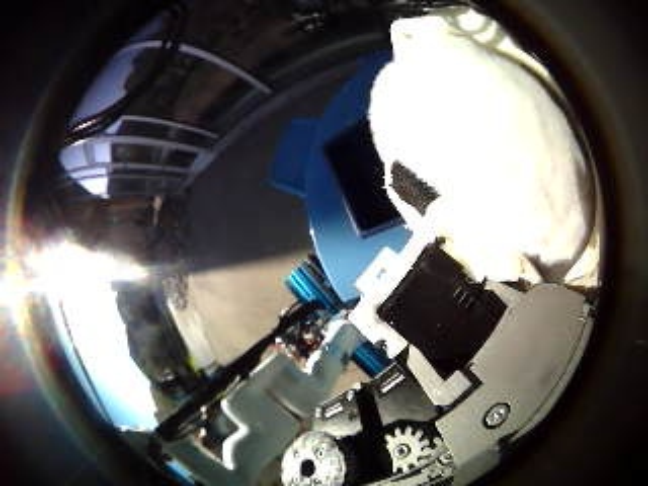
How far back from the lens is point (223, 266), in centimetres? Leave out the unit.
222.5
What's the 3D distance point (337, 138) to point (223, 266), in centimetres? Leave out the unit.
262.0
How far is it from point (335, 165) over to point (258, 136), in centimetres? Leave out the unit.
187.9
